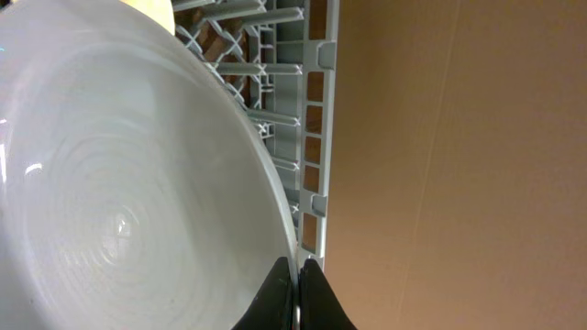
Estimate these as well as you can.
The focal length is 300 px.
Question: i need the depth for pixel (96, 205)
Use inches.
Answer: Maybe 6 in.

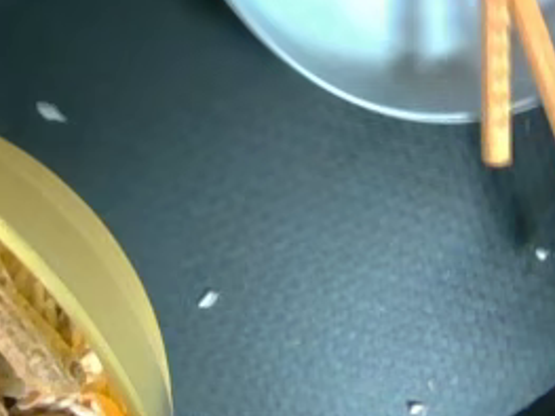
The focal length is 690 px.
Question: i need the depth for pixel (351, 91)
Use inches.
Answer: Maybe 8 in.

